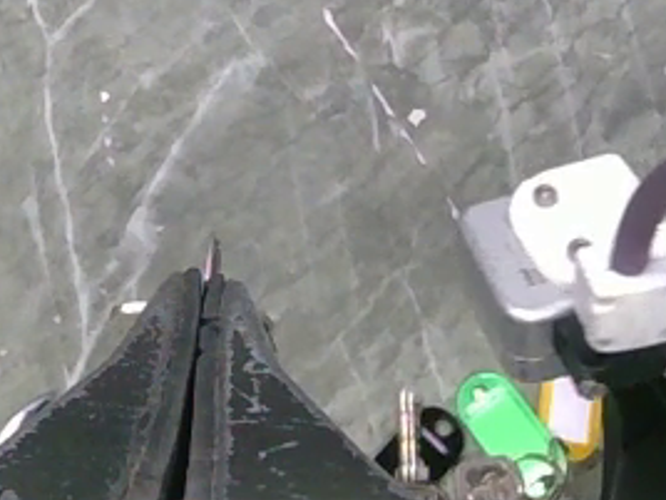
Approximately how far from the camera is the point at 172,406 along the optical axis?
0.097 metres

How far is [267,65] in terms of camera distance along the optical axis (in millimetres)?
444

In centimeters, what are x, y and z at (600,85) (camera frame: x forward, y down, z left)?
(45.3, -6.9, -11.1)

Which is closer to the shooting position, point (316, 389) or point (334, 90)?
point (316, 389)

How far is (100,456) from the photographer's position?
85mm

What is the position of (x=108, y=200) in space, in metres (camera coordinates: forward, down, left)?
(0.416, -0.020, 0.089)

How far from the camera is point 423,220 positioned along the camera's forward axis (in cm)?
42.5

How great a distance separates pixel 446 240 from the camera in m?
0.423

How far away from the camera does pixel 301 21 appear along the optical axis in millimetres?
453

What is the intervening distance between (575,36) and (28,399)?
0.269 meters

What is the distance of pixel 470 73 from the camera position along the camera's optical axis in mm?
450

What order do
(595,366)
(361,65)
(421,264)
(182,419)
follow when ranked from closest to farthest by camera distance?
1. (182,419)
2. (595,366)
3. (421,264)
4. (361,65)

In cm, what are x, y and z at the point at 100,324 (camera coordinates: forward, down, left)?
(39.8, 2.7, 8.7)

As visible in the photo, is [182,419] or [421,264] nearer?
[182,419]

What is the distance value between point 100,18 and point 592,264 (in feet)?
0.910

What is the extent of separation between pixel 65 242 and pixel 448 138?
0.158 metres

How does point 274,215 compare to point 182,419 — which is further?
point 274,215

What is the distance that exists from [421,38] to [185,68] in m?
0.101

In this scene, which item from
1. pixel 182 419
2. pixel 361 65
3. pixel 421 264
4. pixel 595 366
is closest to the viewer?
pixel 182 419

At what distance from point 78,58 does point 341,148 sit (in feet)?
0.381

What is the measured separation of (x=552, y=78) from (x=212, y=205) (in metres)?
0.153

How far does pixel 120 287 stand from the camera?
0.404 metres

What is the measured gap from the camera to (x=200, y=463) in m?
0.085
